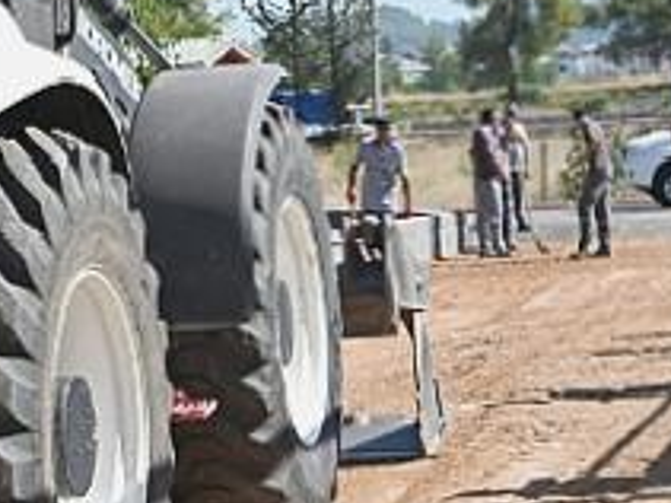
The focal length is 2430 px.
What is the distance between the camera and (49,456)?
5.49m

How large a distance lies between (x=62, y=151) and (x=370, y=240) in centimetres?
392

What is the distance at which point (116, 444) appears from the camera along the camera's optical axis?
20.0 feet

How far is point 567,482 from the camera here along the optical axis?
30.6 ft

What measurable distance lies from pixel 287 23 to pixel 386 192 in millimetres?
18642

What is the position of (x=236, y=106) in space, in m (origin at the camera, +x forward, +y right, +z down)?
(7.86, -0.32, -0.47)

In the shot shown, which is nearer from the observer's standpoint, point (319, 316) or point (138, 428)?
point (138, 428)

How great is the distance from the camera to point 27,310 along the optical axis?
5.43 metres

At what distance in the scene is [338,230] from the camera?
1023 cm

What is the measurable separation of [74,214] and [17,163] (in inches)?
8.0

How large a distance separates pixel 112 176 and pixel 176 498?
198 cm

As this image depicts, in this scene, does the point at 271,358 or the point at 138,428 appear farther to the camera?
the point at 271,358

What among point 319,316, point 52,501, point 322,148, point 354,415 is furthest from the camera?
point 322,148

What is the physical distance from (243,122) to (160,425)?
1.74 meters

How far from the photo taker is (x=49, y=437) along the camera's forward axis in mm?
5493

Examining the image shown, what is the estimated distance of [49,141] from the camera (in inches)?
233

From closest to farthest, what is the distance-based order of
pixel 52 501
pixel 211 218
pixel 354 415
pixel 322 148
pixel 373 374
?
pixel 52 501, pixel 211 218, pixel 354 415, pixel 373 374, pixel 322 148

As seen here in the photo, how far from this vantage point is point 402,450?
10265 millimetres

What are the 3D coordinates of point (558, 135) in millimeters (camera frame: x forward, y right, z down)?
(54402, 4934, -2579)

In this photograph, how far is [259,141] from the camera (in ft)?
25.9

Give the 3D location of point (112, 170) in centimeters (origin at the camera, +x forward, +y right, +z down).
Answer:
(633, -58, -21)

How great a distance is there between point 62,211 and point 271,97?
2.50 meters
